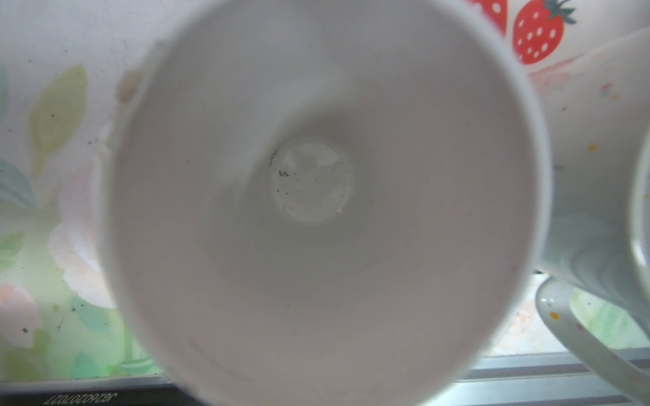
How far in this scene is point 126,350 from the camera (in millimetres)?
157

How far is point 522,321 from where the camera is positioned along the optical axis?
0.171 m

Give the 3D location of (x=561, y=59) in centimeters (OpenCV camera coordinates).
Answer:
(15.4, -8.0, 14.3)

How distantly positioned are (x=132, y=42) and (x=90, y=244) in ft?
0.392

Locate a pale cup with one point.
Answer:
(317, 193)

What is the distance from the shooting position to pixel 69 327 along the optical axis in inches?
6.02

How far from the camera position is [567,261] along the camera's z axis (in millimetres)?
77

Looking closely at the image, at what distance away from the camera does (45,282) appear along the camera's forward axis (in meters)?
0.148

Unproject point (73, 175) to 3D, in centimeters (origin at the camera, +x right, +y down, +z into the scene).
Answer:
(-14.9, -1.1, 14.0)

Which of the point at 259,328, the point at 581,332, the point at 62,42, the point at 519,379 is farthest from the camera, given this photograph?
the point at 519,379

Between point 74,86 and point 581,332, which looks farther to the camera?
point 74,86

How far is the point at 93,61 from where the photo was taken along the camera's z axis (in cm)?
13.2

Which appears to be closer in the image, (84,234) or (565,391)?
(84,234)

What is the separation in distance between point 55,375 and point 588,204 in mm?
296

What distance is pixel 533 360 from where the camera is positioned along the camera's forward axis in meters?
0.177

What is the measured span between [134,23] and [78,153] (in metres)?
0.080

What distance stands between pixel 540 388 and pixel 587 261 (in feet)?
0.625

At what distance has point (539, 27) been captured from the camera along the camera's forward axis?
0.459 ft
